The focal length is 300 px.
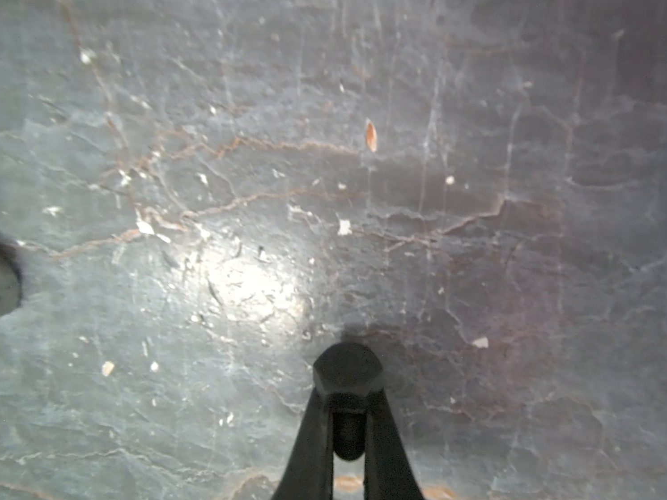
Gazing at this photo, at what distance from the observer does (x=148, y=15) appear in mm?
83

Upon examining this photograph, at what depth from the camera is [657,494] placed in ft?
0.306

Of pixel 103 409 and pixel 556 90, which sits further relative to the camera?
pixel 103 409

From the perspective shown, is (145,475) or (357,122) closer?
(357,122)

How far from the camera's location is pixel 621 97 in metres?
0.069

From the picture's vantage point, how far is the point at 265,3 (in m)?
0.077

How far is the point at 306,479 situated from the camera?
0.206ft

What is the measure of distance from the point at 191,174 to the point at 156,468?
0.109m

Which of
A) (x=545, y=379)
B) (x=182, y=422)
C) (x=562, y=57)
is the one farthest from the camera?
(x=182, y=422)

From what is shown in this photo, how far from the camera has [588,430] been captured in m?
0.092

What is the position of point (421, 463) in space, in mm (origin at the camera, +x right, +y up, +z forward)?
(30, -68, 105)

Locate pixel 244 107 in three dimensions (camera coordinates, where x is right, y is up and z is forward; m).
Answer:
(-0.025, 0.038, 0.085)

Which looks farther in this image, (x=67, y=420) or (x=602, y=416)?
(x=67, y=420)

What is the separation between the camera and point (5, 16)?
9.0 centimetres

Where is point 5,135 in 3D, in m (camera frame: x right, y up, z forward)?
(-0.104, 0.034, 0.100)

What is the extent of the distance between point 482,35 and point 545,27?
0.049 feet

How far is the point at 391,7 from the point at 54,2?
0.312ft

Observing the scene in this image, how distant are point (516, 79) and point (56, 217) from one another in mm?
145

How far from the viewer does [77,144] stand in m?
0.096

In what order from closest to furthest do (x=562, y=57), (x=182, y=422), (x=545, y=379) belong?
(x=562, y=57), (x=545, y=379), (x=182, y=422)

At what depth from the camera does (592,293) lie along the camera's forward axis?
0.081 metres

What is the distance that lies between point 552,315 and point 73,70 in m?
0.156

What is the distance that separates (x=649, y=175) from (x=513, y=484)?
0.098 meters
